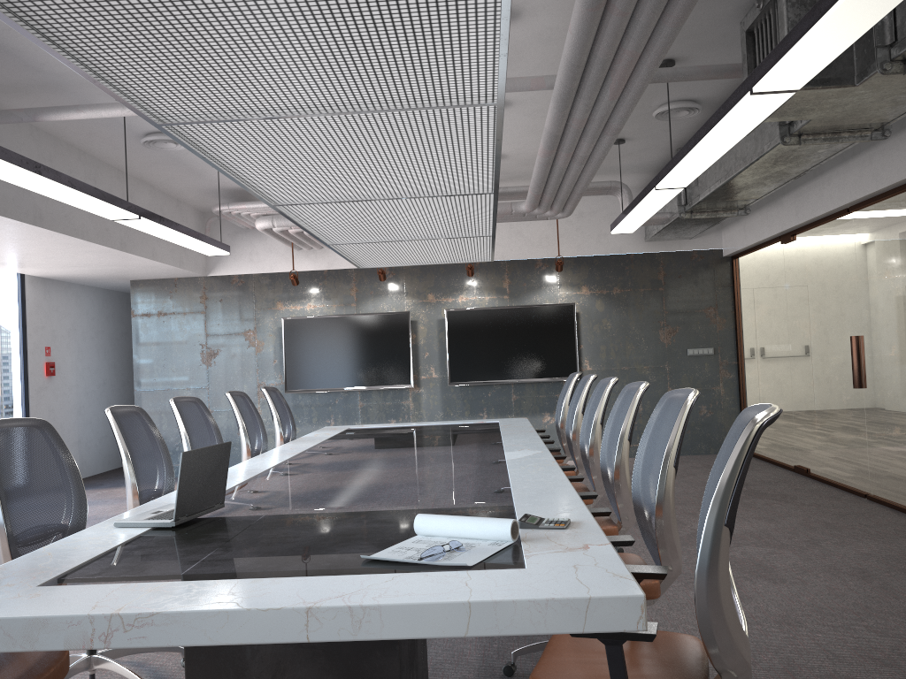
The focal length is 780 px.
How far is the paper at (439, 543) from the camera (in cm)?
239.7
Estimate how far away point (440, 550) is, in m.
2.290
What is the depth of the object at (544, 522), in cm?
265.8
